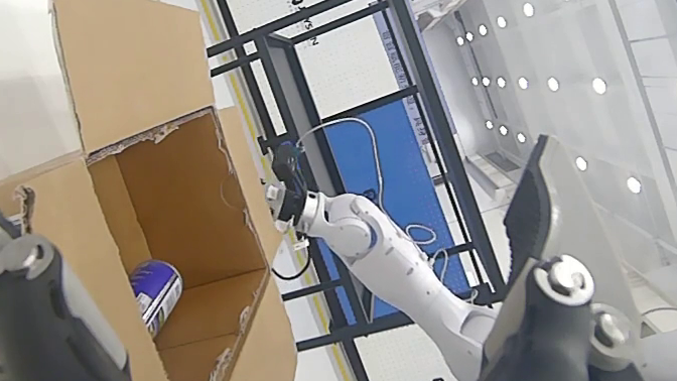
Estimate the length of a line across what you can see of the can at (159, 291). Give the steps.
Real size ≈ 6.9 cm
Opposite edges: (149, 260), (168, 318)
Size in pixels = √((168 - 149)² + (318 - 260)²) = 61 px
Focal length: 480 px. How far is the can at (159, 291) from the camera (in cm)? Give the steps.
Depth = focal length × real size / size in pixels = 480 × 6.9 / 61 = 54.3 cm
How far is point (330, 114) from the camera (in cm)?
337.7
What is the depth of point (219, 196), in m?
0.64
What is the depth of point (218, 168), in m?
0.63
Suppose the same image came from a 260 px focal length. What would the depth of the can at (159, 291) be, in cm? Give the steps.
Depth = focal length × real size / size in pixels = 260 × 6.9 / 61 = 29.4 cm
